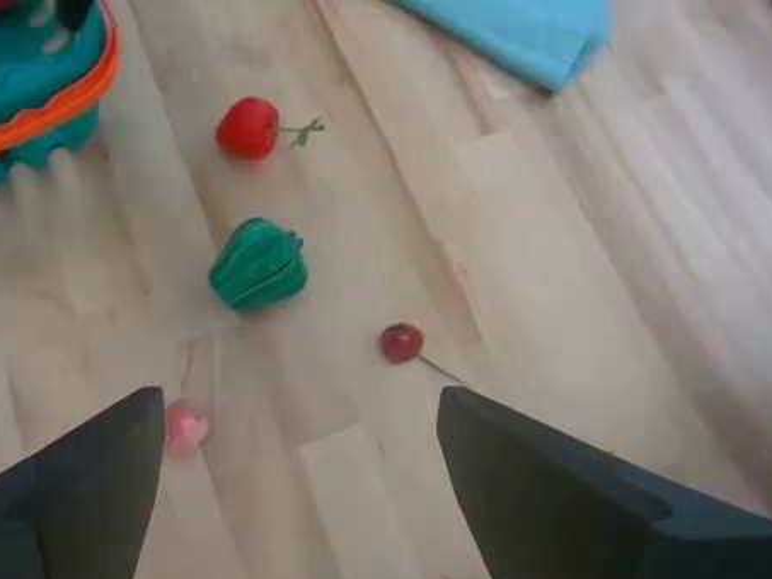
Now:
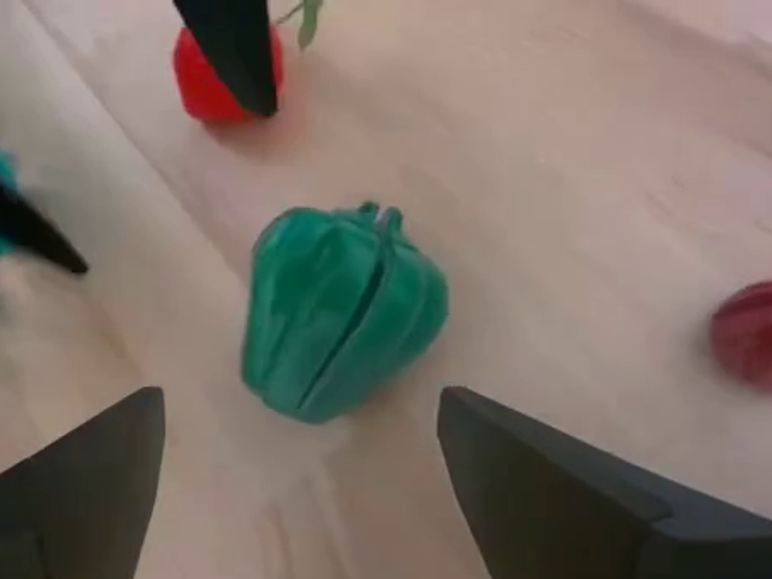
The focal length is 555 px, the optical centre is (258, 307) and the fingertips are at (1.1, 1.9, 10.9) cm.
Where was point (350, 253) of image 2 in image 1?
[283, 249]
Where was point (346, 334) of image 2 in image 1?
[263, 280]
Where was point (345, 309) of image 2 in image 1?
[269, 270]
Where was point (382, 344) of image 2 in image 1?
[273, 290]
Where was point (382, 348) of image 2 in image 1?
[272, 292]
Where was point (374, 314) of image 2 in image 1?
[278, 277]
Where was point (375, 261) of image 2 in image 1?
[290, 257]
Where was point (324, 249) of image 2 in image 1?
[273, 242]
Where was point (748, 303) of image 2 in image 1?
[394, 328]
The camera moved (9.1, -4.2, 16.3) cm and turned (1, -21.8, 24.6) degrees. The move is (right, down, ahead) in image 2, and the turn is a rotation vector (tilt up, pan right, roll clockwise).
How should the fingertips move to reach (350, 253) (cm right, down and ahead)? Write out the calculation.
Match in image 1: (283, 249)
Lens distortion: small
Without the rotation = (283, 249) rotated by (-1, 21.8, -24.6) degrees = (474, 201)
Disparity in x = 474 - 350 = 124 px
Pixels from centre = 474 - 258 = 216 px
Depth = (focal length * move right - pixels from centre * move ahead) / disparity = (555 * 9.1 - 216 * 16.3) / 124 = (5050.5 - 3520.8) / 124 = 1529.7 / 124 = 12.3 cm
Right of the camera = (x - centre x) * depth / focal length = (350 - 258) * 12.3 / 555 = 2.0 cm
Down from the camera = (y - centre y) * depth / focal length = (253 - 307) * 12.3 / 555 = -1.2 cm
From the fingertips = (right, down, depth) - fingertips = (2.0, -1.2, 12.3) - (1.1, 1.9, 10.9) = (0.9, -3.1, 1.4) cm
If I closed now, would that point be between the fingertips? no
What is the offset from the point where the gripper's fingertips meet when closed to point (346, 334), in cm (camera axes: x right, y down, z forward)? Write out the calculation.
Match in image 1: (263, 280)
Lens distortion: small
Without the rotation = (263, 280) rotated by (-1, 21.8, -24.6) degrees = (468, 241)
Disparity in x = 468 - 346 = 122 px
Pixels from centre = 468 - 258 = 210 px
Depth = (focal length * move right - pixels from centre * move ahead) / disparity = (555 * 9.1 - 210 * 16.3) / 122 = (5050.5 - 3423) / 122 = 1627.5 / 122 = 13.3 cm
Right of the camera = (x - centre x) * depth / focal length = (346 - 258) * 13.3 / 555 = 2.1 cm
Down from the camera = (y - centre y) * depth / focal length = (334 - 307) * 13.3 / 555 = 0.6 cm
From the fingertips = (right, down, depth) - fingertips = (2.1, 0.6, 13.3) - (1.1, 1.9, 10.9) = (1.0, -1.3, 2.4) cm
If I closed now, would that point be between the fingertips? no
